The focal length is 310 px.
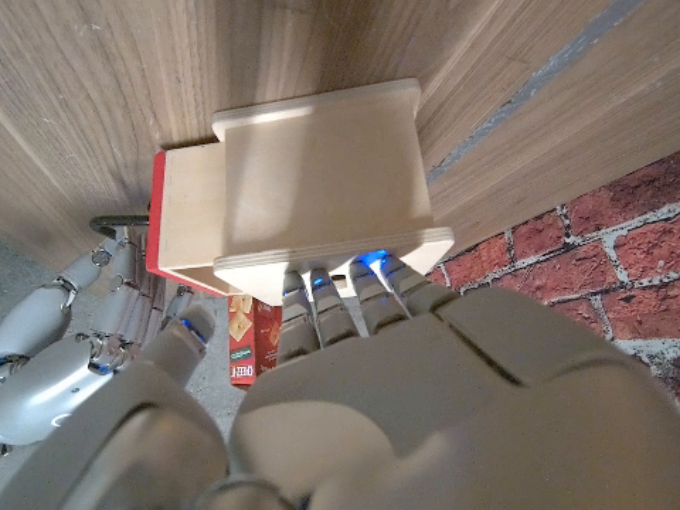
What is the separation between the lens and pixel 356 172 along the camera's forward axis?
195mm

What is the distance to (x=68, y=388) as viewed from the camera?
220mm

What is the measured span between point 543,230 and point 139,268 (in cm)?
56.3

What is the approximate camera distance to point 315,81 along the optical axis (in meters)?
0.208

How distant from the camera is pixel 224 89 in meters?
0.203

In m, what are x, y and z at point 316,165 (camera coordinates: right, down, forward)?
(-0.015, -0.052, 0.198)

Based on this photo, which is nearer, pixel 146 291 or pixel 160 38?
pixel 160 38

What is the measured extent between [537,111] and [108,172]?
0.360 m

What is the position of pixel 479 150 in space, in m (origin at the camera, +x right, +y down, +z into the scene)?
(0.127, -0.088, 0.303)

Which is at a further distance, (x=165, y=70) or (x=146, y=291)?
(x=146, y=291)

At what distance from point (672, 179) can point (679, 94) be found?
176mm

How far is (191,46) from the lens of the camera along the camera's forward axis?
0.175 meters

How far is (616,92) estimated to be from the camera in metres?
0.254

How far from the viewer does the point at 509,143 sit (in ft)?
0.977

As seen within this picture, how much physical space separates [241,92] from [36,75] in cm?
11.9

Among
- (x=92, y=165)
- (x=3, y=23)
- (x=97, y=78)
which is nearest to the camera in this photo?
(x=3, y=23)

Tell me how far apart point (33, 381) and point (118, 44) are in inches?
8.81

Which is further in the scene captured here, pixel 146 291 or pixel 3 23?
pixel 146 291

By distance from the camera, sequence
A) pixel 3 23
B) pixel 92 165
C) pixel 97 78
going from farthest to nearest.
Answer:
1. pixel 92 165
2. pixel 97 78
3. pixel 3 23

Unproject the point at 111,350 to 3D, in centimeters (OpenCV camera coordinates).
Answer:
(-17.7, 6.8, 23.0)

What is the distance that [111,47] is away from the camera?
0.170 meters

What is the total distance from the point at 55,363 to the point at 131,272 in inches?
3.10

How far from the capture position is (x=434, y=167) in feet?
1.046
